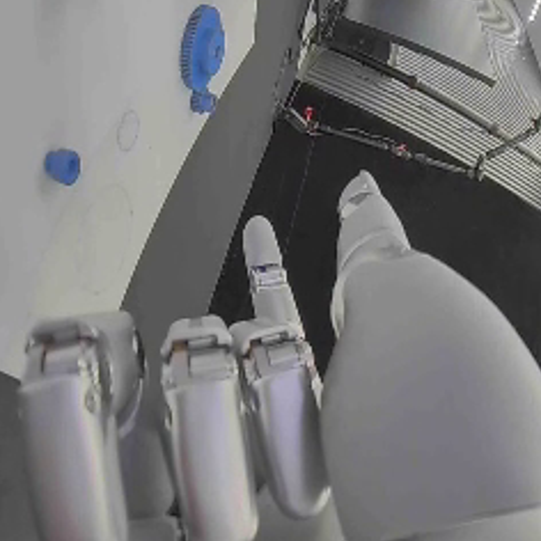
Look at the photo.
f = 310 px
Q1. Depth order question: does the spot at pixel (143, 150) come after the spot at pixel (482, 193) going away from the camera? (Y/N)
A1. N

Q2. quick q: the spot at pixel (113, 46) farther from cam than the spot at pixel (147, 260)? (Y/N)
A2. N

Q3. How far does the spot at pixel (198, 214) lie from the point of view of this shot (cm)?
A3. 41 centimetres

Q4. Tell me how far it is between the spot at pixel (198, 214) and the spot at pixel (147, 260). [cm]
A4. 12 centimetres

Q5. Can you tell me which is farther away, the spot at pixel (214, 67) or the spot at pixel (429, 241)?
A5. The spot at pixel (429, 241)

